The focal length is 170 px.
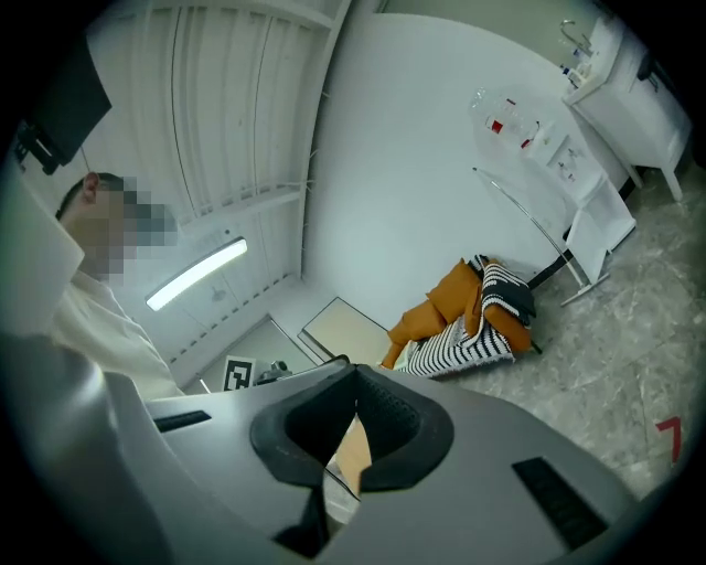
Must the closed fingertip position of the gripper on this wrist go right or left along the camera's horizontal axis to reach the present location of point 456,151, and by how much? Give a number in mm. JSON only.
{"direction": "right", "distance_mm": 780}

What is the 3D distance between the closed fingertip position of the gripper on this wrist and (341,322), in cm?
288.1

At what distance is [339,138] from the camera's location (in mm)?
1443

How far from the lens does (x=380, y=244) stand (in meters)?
1.928

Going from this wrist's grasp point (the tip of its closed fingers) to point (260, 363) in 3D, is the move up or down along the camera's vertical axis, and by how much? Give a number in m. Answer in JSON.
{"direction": "down", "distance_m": 0.061}

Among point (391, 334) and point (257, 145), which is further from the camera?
point (391, 334)

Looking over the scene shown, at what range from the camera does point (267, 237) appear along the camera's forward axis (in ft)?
7.615

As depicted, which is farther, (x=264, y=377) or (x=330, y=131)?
(x=330, y=131)

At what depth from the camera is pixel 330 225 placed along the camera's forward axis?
2264 mm

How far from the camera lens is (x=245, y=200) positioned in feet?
5.265

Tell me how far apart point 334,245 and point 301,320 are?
152.8 centimetres

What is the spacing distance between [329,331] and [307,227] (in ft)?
5.880

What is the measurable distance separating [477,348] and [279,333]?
3091mm

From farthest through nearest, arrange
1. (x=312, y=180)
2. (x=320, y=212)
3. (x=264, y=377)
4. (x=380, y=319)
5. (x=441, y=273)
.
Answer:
(x=380, y=319)
(x=320, y=212)
(x=312, y=180)
(x=441, y=273)
(x=264, y=377)

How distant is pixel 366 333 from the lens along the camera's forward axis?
2.806 meters

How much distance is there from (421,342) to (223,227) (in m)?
2.581

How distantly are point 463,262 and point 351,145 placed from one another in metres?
1.573

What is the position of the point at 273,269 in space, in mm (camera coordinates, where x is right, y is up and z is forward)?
(-1559, 269, 2956)

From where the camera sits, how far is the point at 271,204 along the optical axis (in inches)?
70.96

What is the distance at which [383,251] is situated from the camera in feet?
6.401

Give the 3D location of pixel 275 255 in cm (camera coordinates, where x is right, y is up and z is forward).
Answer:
(-140.9, 50.3, 273.9)

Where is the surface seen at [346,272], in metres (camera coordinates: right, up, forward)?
(-0.134, 0.189, 2.608)

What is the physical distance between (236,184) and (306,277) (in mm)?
2358

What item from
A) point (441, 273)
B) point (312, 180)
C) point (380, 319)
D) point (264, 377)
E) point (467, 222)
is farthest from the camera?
point (380, 319)

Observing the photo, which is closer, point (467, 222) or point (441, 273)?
point (467, 222)

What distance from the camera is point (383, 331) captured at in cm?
284.6

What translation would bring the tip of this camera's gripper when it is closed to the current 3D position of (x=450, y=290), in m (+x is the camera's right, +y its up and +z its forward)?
(0.835, -0.006, 1.226)
